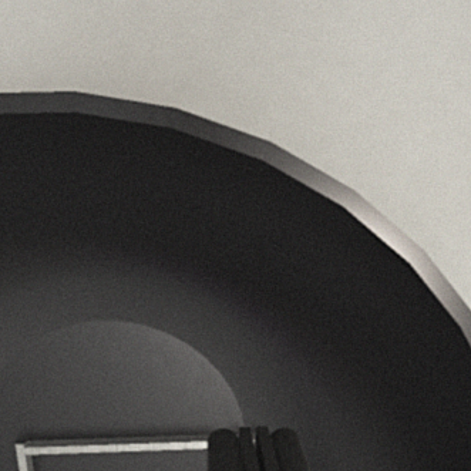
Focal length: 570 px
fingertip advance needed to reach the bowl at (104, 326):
5.7 cm.
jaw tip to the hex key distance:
7.1 cm.
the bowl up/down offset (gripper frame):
Up: 0.3 cm.
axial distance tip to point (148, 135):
1.7 cm.
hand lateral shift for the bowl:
Left: 3.1 cm.
